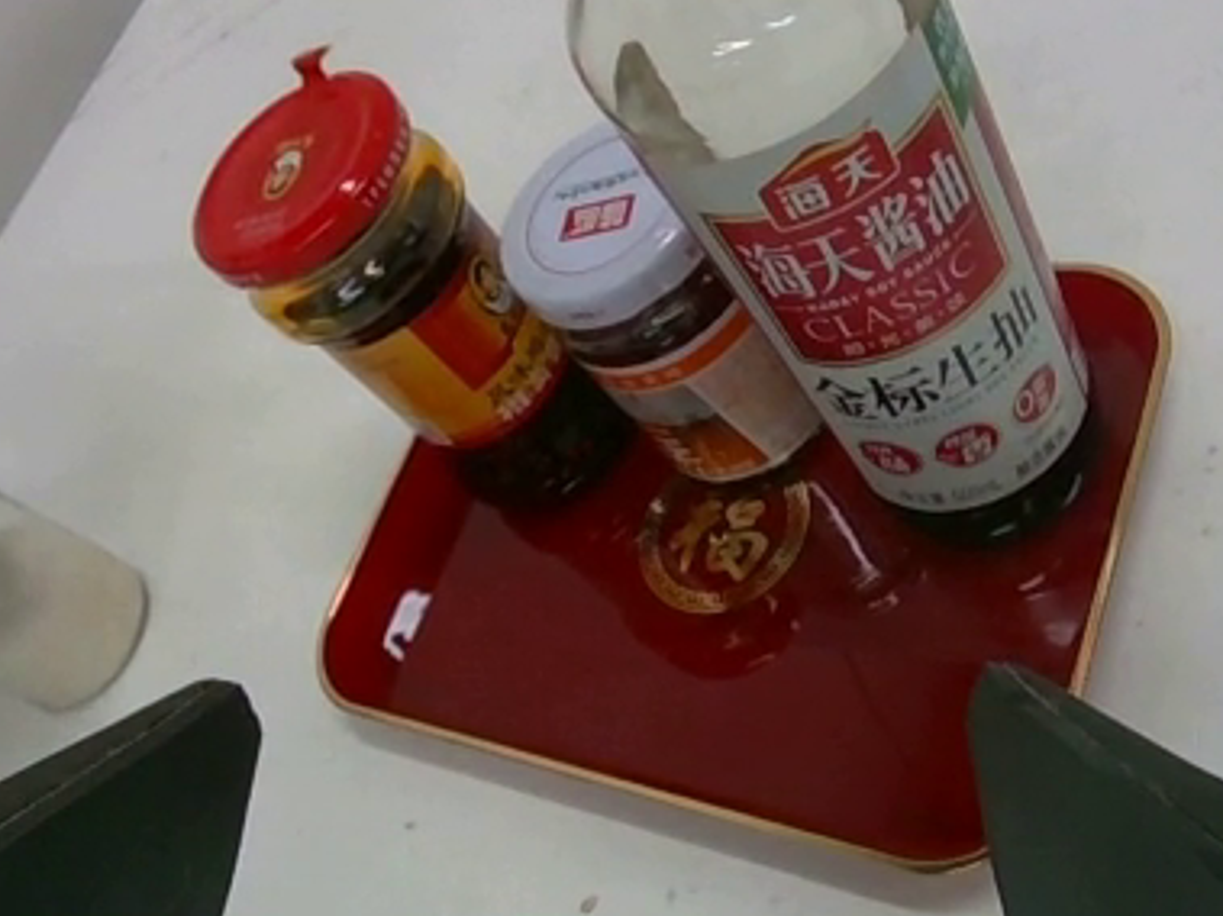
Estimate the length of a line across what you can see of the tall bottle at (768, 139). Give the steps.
True size ≈ 5.9 cm
Edge pixels: (658, 182), (969, 63)
Size in pixels = √((969 − 658)² + (182 − 63)²) = 333 px
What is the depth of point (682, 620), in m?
0.368
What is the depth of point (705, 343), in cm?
32.5
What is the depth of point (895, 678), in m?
0.327
